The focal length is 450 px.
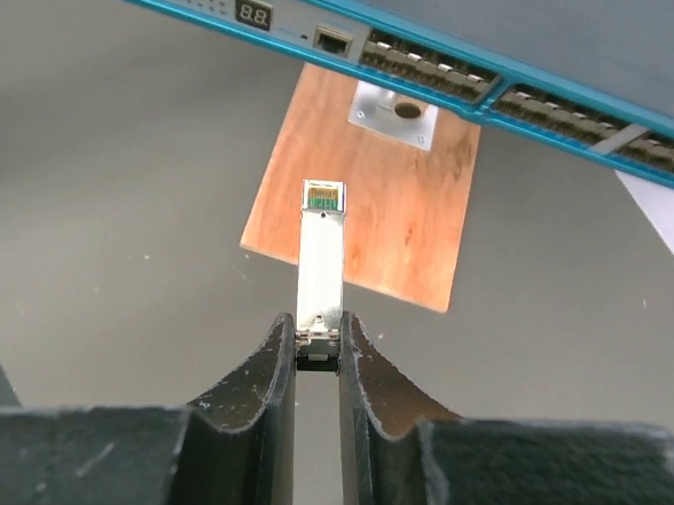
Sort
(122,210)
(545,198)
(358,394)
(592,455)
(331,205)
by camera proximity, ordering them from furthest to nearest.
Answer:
(545,198)
(122,210)
(331,205)
(358,394)
(592,455)

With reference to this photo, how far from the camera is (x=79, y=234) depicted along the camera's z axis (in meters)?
0.409

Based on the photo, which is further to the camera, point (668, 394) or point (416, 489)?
point (668, 394)

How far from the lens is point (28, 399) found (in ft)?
1.197

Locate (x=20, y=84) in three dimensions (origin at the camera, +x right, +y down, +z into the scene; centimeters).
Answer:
(-30.9, -16.4, 43.2)

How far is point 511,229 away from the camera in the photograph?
20.48 inches

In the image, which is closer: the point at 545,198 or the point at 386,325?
the point at 386,325

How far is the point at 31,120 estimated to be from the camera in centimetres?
42.6

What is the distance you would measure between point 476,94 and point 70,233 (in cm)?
37.2

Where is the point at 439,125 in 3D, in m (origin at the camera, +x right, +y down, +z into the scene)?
(0.119, -0.148, 0.524)

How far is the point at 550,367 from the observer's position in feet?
1.597

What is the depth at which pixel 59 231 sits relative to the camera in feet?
1.329

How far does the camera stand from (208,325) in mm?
414

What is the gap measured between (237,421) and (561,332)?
1.684 ft

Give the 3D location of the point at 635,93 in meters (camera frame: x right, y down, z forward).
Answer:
(0.127, -0.068, 0.191)

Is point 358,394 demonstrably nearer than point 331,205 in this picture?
Yes

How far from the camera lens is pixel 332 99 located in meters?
0.500

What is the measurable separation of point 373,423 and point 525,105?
18.6 centimetres

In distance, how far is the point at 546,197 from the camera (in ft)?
1.789

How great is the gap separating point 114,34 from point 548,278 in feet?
1.791

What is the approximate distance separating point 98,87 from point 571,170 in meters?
0.553

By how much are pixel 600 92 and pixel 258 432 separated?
0.661ft

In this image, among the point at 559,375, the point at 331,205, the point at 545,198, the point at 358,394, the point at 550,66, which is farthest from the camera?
the point at 545,198
